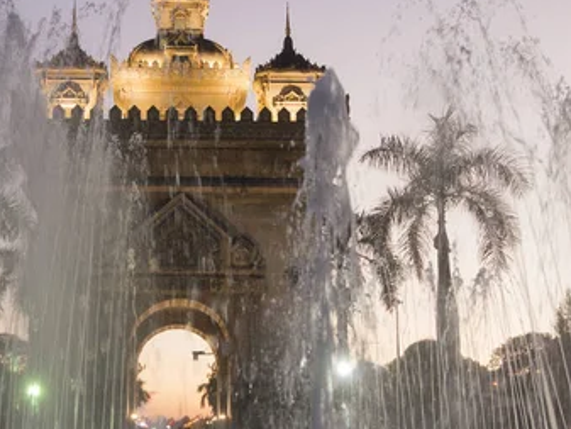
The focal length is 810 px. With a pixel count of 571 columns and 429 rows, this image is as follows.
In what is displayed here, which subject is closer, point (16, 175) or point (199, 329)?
point (16, 175)

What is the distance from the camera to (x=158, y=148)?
23.9 metres

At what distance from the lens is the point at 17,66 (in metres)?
17.1

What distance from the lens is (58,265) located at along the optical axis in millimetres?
21609

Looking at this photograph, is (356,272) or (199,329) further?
(199,329)

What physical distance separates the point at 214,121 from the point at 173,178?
2.11 m

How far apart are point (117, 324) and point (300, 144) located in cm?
760

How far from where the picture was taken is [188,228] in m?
23.3

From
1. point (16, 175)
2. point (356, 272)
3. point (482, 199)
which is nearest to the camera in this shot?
point (356, 272)

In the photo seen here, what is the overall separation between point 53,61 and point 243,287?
446 inches

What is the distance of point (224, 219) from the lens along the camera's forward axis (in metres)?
23.7

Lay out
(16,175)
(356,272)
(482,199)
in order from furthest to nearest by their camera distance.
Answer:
(482,199)
(16,175)
(356,272)

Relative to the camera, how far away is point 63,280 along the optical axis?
2170 cm

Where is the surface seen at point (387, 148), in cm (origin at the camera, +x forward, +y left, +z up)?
(2404, -298, 195)

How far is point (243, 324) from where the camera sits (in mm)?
22882

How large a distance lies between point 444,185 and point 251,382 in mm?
7798

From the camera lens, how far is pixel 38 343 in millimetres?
20166

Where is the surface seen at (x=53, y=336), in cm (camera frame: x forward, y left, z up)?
(2090, 613, -322)

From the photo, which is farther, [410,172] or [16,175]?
[410,172]

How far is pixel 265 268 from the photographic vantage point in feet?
77.0

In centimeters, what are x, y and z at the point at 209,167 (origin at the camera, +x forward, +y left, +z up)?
(2416, 230, 143)

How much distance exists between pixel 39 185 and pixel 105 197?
3.36m

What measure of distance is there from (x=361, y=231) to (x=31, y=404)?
35.0ft
